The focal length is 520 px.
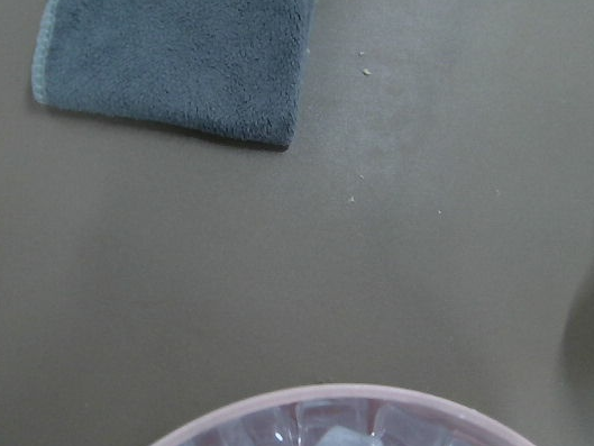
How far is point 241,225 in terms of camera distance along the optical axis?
0.821ft

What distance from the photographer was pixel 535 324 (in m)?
0.272

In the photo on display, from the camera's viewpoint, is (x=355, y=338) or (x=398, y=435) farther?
(x=355, y=338)

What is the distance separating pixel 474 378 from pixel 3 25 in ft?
0.938

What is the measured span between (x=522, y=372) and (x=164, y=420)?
0.177 m

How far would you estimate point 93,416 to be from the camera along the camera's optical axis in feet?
0.740

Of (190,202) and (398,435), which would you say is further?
(190,202)

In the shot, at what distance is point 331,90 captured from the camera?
0.883 feet

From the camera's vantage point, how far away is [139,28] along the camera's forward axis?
245mm

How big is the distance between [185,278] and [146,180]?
0.050 m

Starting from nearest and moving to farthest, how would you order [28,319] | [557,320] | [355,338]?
[28,319], [355,338], [557,320]

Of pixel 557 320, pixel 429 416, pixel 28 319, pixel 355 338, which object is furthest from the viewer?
pixel 557 320

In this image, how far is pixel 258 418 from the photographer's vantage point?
155mm

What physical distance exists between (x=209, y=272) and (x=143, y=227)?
38 mm

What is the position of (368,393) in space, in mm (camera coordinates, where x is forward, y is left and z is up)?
(156, -21, -51)

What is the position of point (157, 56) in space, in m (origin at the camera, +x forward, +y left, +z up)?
(0.244, 0.066, 0.079)

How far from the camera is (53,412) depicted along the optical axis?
223 millimetres

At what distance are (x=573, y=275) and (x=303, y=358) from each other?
151mm

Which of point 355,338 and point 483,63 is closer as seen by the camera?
point 355,338

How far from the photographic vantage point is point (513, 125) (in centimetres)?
28.6

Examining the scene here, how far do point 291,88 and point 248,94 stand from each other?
0.068 feet

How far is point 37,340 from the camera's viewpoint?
226 millimetres

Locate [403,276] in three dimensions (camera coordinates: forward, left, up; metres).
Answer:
(0.262, -0.053, -0.027)
